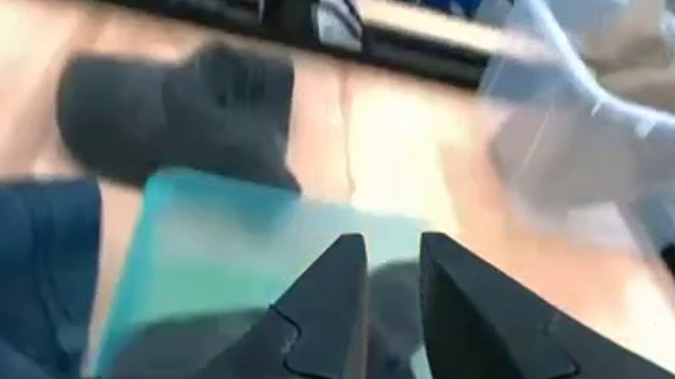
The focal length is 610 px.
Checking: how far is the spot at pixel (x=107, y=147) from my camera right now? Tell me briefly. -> The camera is 428 mm from the spot at pixel (x=107, y=147).
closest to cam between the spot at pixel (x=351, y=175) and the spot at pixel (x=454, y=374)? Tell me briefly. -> Closer: the spot at pixel (x=454, y=374)
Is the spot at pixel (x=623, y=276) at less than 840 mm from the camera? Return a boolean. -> true
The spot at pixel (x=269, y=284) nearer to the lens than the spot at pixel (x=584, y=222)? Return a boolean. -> true
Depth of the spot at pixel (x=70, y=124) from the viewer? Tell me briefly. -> The spot at pixel (x=70, y=124) sits about 427 mm away.
